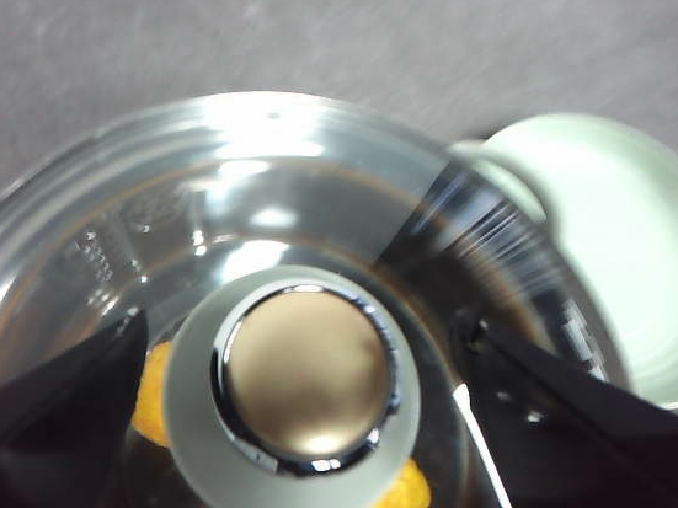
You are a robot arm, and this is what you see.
[request] Is the lid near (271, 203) to your left, gripper-wise?
[reply] yes
[request] how far forward along the gripper's axis is the lid relative to the finger tips
[reply] roughly 12.4 centimetres
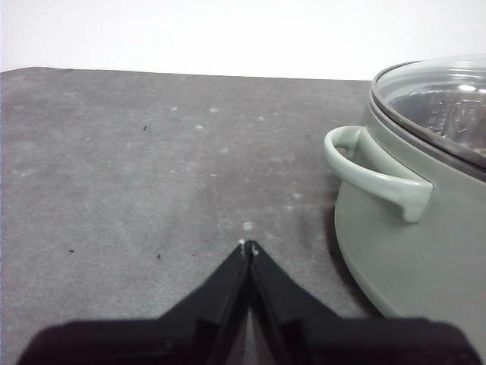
[request] Is the lid to your left, gripper-wise?
[reply] no
[request] how far forward along the gripper's axis is the lid relative to the finger tips
[reply] roughly 18.8 centimetres
